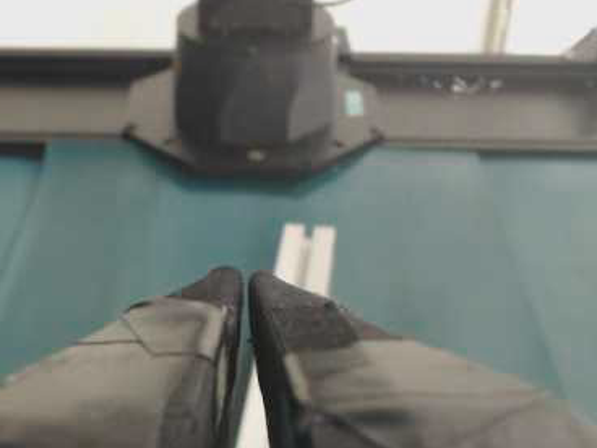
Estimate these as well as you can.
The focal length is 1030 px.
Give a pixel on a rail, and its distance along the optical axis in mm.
column 302, row 250, 646 mm

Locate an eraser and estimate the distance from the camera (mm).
Not in this picture.

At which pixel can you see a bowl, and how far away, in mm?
Not in this picture.

